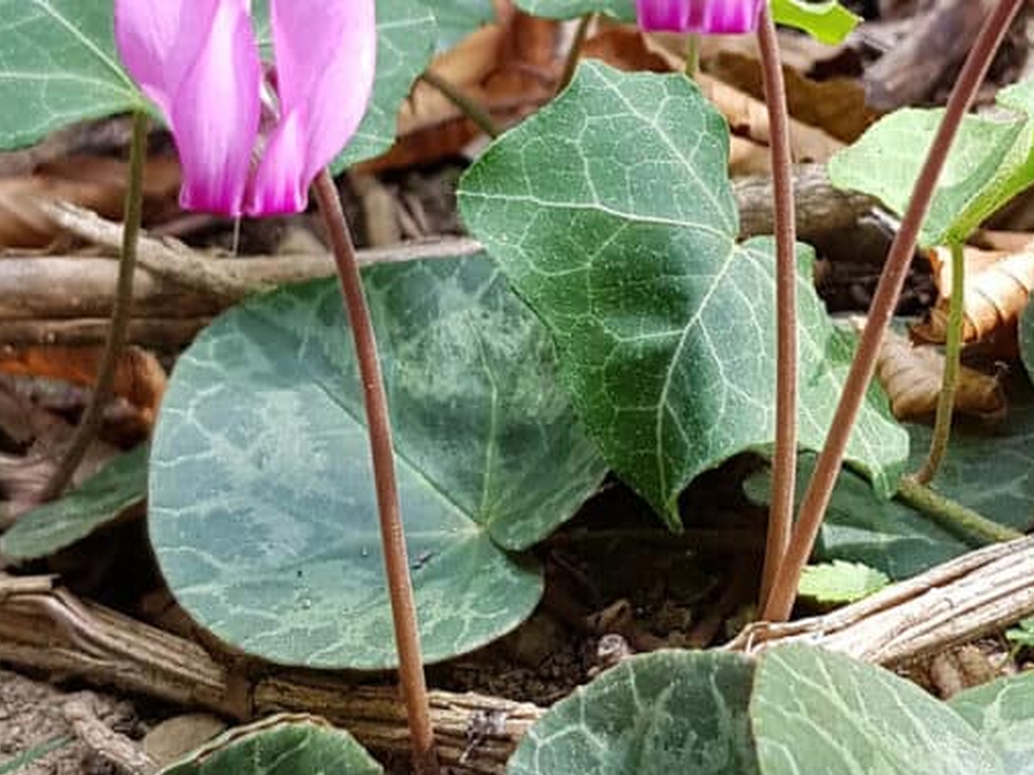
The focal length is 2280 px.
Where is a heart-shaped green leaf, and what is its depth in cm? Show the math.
Pixel: (651, 280)
Opposite edges: (543, 109), (749, 447)
Apparent size = √((749 − 543)² + (447 − 109)²) = 396 px
Real size ≈ 4.8 cm
Distance = focal length × real size ÷ apparent size = 2280 × 4.8 ÷ 396 = 27.6 cm
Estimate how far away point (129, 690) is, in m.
0.307
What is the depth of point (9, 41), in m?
0.297
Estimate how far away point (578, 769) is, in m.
0.243
